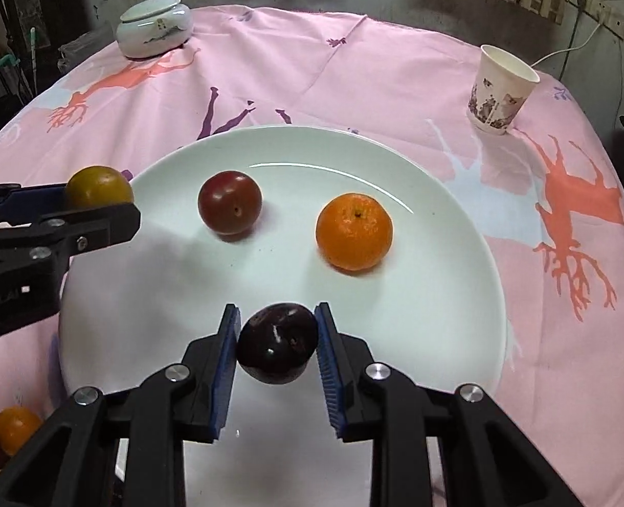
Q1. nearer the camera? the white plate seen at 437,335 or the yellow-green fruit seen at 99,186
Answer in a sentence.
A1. That would be the yellow-green fruit.

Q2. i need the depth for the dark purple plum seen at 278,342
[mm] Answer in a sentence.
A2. I'd say 106 millimetres.

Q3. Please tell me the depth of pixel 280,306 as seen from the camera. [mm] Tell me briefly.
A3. Depth: 117 millimetres.

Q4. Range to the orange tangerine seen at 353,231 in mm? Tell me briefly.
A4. Roughly 171 millimetres from the viewpoint.

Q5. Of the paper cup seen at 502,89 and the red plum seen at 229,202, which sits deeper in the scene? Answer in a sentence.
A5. The paper cup lies farther out.

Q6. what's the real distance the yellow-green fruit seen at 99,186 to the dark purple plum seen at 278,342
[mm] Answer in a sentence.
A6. I get 107 millimetres.

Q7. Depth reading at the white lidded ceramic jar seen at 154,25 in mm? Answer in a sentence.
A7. Its depth is about 343 millimetres.

